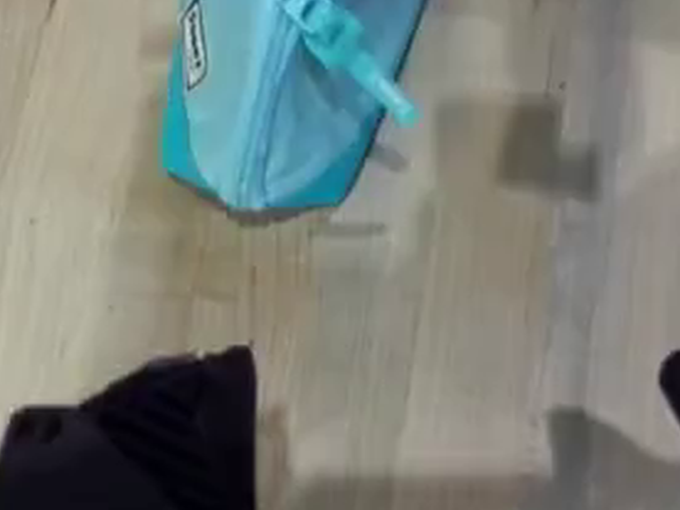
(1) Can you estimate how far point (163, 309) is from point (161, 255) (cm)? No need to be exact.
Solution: 2
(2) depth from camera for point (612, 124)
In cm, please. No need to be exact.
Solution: 38
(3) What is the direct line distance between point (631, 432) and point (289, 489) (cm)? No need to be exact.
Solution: 13
